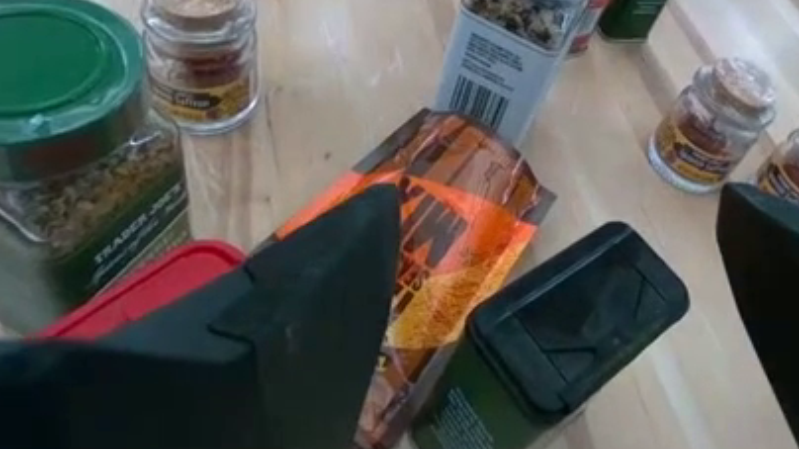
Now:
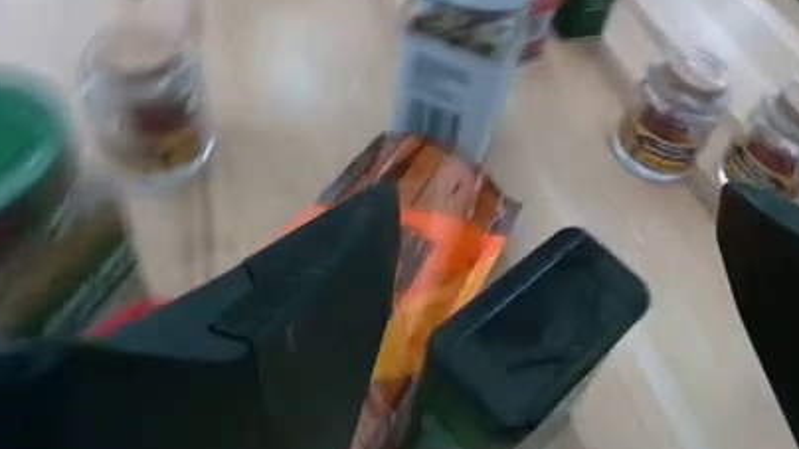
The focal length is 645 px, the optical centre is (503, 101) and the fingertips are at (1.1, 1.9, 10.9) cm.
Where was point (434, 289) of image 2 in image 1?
[460, 269]
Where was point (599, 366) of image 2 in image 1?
[635, 360]
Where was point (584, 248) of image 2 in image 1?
[629, 243]
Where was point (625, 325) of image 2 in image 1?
[666, 323]
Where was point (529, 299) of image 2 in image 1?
[570, 287]
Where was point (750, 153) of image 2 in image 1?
[785, 173]
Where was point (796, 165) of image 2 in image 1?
out of view
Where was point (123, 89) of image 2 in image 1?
[181, 34]
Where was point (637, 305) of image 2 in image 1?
[679, 305]
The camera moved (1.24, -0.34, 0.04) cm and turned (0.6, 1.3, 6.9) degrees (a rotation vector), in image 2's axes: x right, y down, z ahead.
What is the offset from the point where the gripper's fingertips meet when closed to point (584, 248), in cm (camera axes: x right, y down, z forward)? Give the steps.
Same point in image 1: (629, 243)
Lens distortion: small
Corrected for the turn = (629, 243) rotated by (-0.6, -1.3, -6.9) degrees = (631, 234)
Parallax in x = 631 − 584 = 47 px
Pixels from centre = 631 − 503 = 128 px
Depth = (focal length × move right − pixels from centre × move ahead) ÷ parallax = (645 × 1.24 − 128 × 0.04) ÷ 47 = (799.8 − 5.12) ÷ 47 = 794.68 ÷ 47 = 16.9 cm
Right of the camera = (x − centre x) × depth ÷ focal length = (584 − 503) × 16.9 ÷ 645 = 2.1 cm
Down from the camera = (y − centre y) × depth ÷ focal length = (248 − 101) × 16.9 ÷ 645 = 3.9 cm
From the fingertips = (right, down, depth) − fingertips = (2.1, 3.9, 16.9) − (1.1, 1.9, 10.9) = (1.0, 2.0, 6.0) cm
Between the fingers? no
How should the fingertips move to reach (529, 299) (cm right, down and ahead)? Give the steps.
Same point in image 1: (570, 287)
Lens distortion: small
Corrected for the turn = (570, 287) rotated by (-0.6, -1.3, -6.9) degrees = (578, 285)
Parallax in x = 578 − 529 = 49 px
Pixels from centre = 578 − 503 = 75 px
Depth = (focal length × move right − pixels from centre × move ahead) ÷ parallax = (645 × 1.24 − 75 × 0.04) ÷ 49 = (799.8 − 3) ÷ 49 = 796.8 ÷ 49 = 16.3 cm
Right of the camera = (x − centre x) × depth ÷ focal length = (529 − 503) × 16.3 ÷ 645 = 0.7 cm
Down from the camera = (y − centre y) × depth ÷ focal length = (299 − 101) × 16.3 ÷ 645 = 5.0 cm
From the fingertips = (right, down, depth) − fingertips = (0.7, 5.0, 16.3) − (1.1, 1.9, 10.9) = (-0.4, 3.1, 5.4) cm
Between the fingers? no
